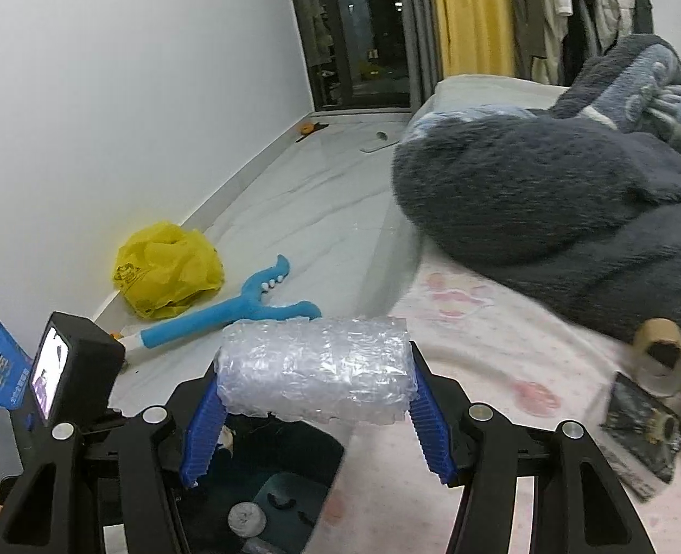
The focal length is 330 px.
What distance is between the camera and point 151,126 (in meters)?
0.91

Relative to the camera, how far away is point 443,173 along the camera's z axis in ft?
0.73

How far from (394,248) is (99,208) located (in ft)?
2.96

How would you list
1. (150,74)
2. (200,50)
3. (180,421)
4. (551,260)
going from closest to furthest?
(180,421) → (551,260) → (150,74) → (200,50)

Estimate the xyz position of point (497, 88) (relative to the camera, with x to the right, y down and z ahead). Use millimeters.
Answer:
(457, -523, 760)

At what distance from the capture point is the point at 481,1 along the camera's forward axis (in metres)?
1.17

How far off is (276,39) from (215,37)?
1.965 feet

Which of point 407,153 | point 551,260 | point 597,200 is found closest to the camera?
point 597,200

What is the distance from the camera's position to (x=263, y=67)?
1480 mm

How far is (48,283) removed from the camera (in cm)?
64.1

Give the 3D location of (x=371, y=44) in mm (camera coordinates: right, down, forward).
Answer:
(236, -1546, 1838)

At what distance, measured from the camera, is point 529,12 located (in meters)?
1.02

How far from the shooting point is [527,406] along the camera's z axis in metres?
0.16

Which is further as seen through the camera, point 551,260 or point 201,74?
point 201,74

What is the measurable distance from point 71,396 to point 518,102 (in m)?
0.91

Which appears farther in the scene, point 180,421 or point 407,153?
point 407,153

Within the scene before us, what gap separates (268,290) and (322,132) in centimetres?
139.0

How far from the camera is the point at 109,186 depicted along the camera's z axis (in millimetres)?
803

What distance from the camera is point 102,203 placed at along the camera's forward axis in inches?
30.98

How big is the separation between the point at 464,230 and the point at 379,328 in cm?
15.7

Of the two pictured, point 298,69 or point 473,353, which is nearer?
point 473,353

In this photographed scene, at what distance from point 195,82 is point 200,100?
0.08 m

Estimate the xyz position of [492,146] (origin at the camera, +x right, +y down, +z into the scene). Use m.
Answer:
(0.105, -0.087, 0.199)
